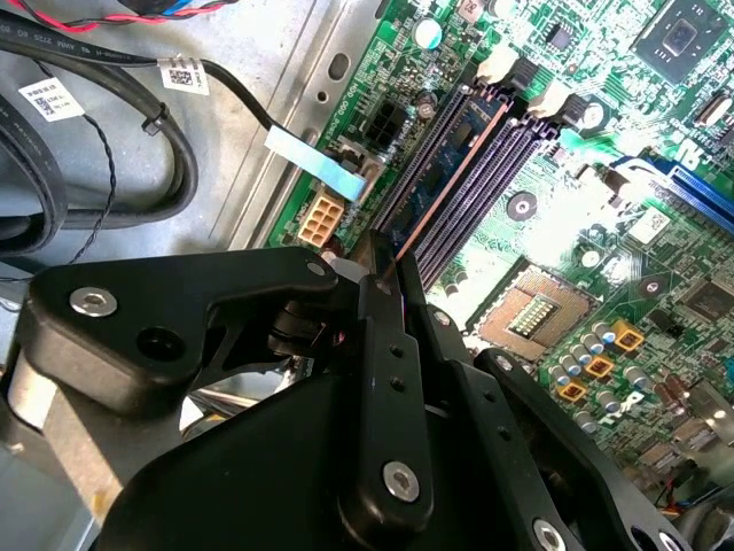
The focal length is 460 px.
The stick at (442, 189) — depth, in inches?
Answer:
Roughly 6.5 inches.
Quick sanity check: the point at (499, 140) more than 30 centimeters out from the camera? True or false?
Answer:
False.
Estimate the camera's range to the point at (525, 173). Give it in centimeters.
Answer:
Roughly 17.0 centimeters.
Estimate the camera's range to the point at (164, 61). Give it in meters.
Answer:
Roughly 0.138 meters.
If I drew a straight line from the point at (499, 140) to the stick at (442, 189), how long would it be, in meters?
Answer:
Roughly 0.026 meters.
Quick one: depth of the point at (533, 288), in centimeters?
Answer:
Roughly 19.5 centimeters.
